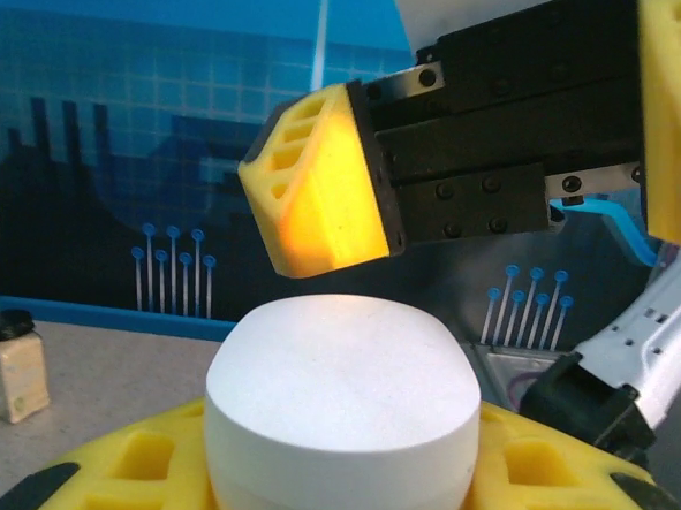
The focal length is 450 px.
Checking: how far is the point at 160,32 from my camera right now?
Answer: 56.9 cm.
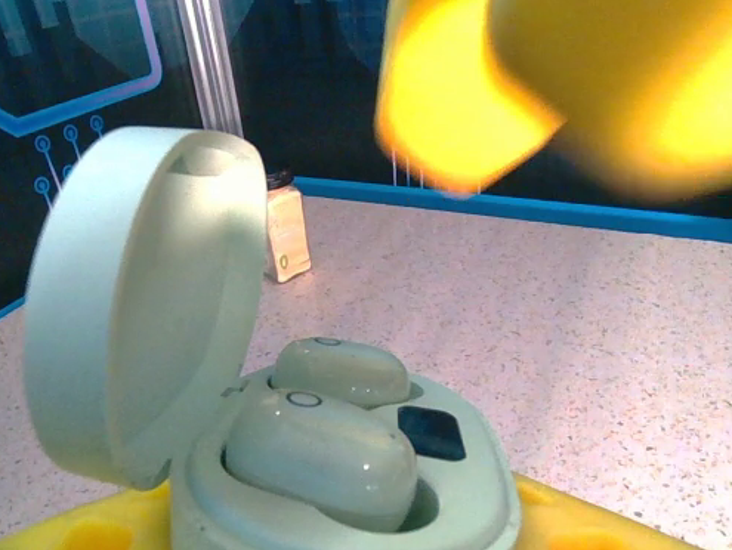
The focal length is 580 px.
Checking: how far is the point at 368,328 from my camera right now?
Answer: 47.2 cm.
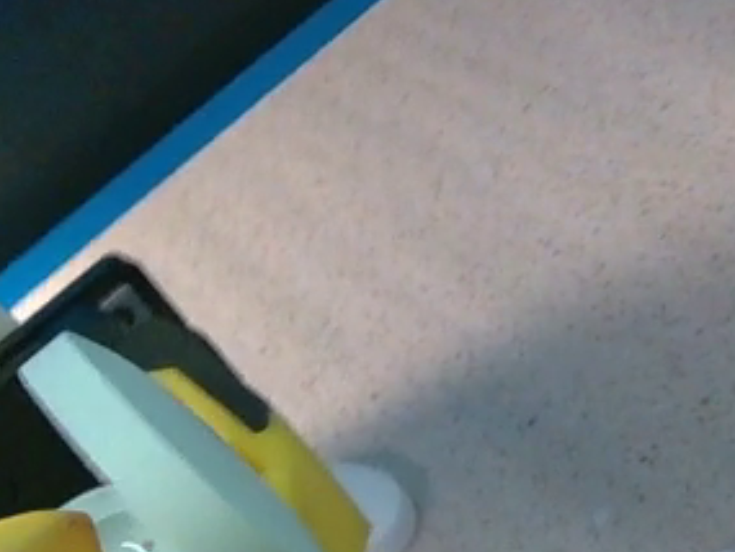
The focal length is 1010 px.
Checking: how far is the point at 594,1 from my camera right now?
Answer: 68.2 cm.
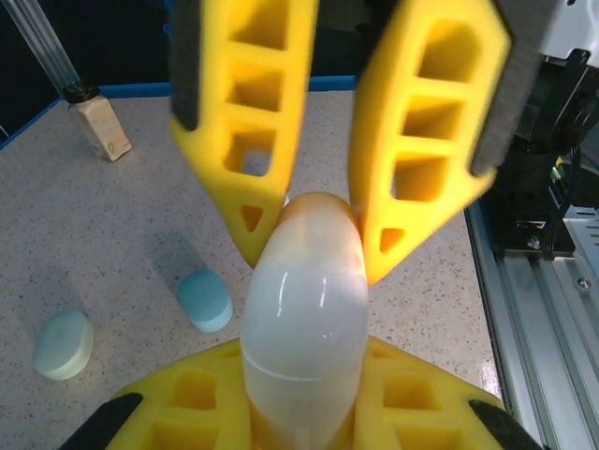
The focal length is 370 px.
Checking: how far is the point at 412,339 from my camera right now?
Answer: 29.8 cm.
